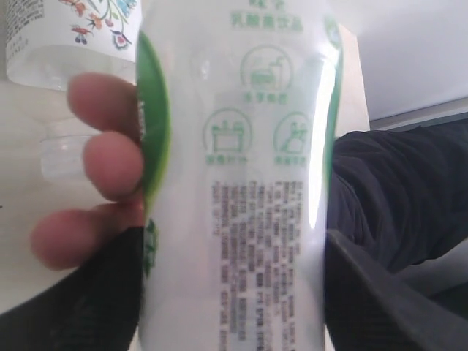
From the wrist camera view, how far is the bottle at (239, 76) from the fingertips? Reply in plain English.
Measured at the fingertips, my distance to the bottle at (239, 76) is 62 millimeters.
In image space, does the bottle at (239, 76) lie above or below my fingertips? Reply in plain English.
The bottle at (239, 76) appears above the fingertips in the photo.
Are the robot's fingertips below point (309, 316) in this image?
No.
